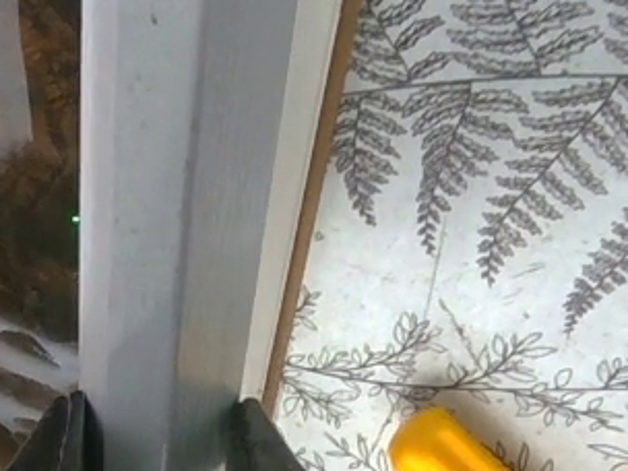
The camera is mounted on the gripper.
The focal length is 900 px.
the surface at (569,226) to the surface at (189,79) dist = 0.089 m
camera range to the surface at (624,34) = 0.153 m
depth gap the surface at (519,364) vs the surface at (585,81) = 0.032 m
the surface at (189,79) camera depth = 0.108 m
depth reading for the surface at (569,226) = 0.172 m
the surface at (343,226) distance from the surface at (98,224) = 0.075 m
the surface at (98,224)/the surface at (343,226) closer to camera = the surface at (98,224)
